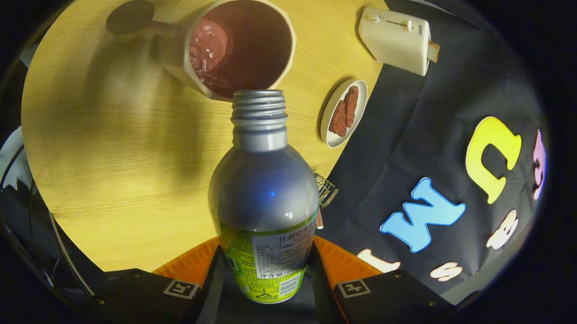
**Question:** Tell me the distance from the viewpoint to the cup @ [236, 45]. Answer in inches.
**Answer:** approximately 5.9 inches

**Question:** When you look at this photo, can you tell me which of the two, pixel [165, 182] or the bottle @ [264, 190], is positioned farther away from the camera that took it?
**Answer:** pixel [165, 182]

**Question:** For this image, determine the depth of the table @ [114, 167]. Answer in inches.
**Answer:** approximately 6.2 inches

**Question:** In this photo, does pixel [350, 278] lie less than 1.3 inches from the point the shot was taken from? Return a boolean.
**Answer:** false

**Question:** Of pixel [236, 221] and pixel [373, 158], which has the smaller depth?
**Answer:** pixel [236, 221]

